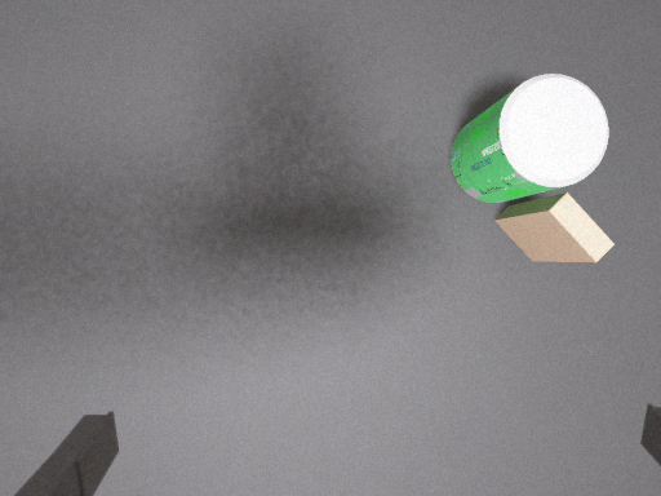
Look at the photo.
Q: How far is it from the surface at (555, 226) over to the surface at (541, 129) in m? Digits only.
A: 0.069
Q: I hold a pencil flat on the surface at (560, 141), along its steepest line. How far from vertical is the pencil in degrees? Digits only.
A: 90
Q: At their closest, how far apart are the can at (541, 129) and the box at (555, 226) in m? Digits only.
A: 0.005
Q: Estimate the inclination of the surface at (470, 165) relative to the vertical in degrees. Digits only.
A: 0
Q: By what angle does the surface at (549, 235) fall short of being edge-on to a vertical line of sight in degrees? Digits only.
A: 0
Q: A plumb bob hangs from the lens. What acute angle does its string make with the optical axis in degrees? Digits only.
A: 5
